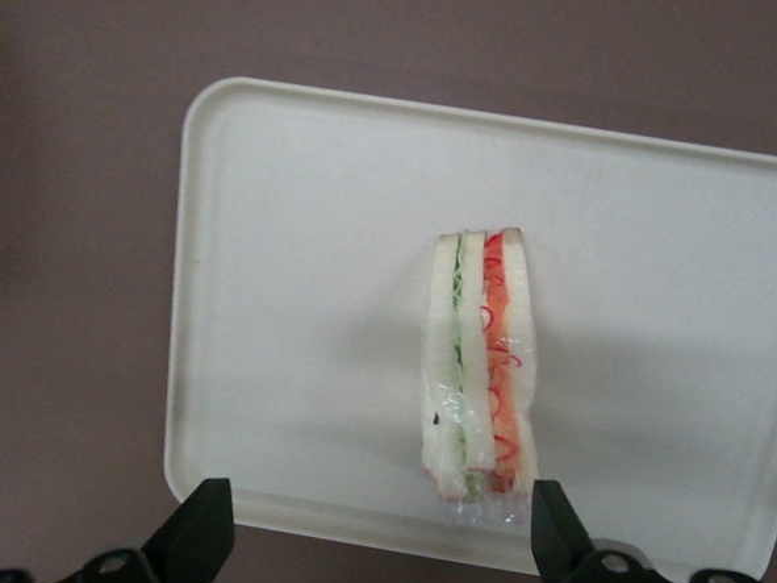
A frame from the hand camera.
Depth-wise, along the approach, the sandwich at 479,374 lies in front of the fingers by 8 cm.
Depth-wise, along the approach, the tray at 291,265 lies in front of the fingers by 14 cm.
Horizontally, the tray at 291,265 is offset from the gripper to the left.
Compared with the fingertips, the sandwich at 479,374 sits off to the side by 4 cm right.
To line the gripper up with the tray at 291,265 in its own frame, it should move 6 cm left and 6 cm up.
